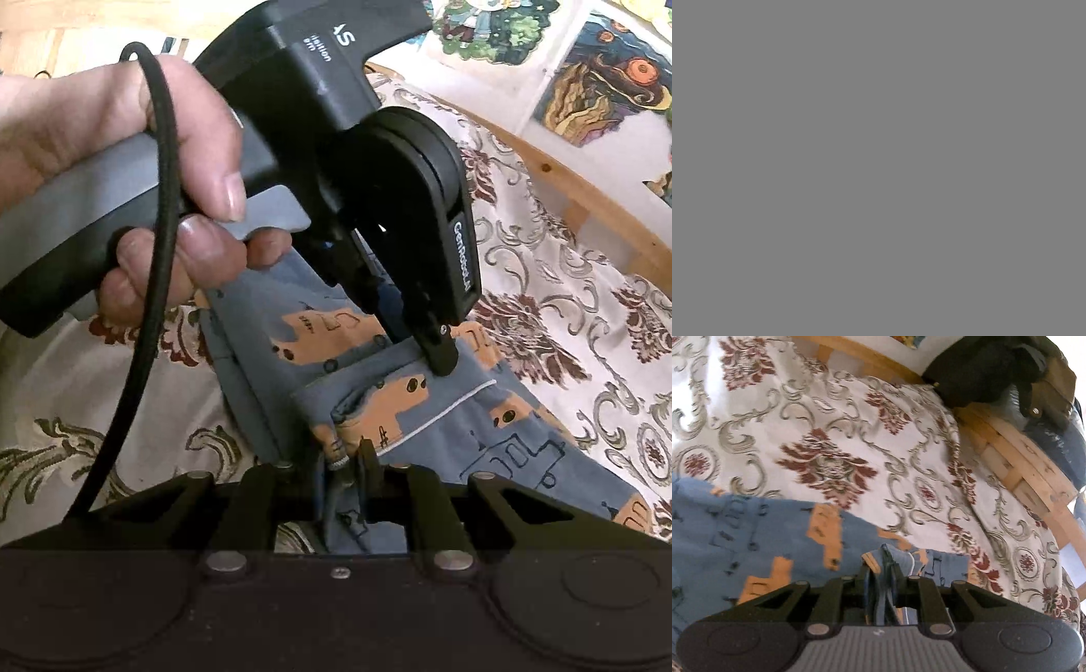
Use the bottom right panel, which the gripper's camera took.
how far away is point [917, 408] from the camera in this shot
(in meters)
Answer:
0.585 m.
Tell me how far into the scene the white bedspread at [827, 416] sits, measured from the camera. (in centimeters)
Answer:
37.8 cm.
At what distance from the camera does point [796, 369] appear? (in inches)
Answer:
15.1 in.
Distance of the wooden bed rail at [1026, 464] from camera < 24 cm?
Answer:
No.
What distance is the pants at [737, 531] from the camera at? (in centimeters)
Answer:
15.8 cm.
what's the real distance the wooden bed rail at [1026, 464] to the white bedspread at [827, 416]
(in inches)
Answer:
24.2 in.
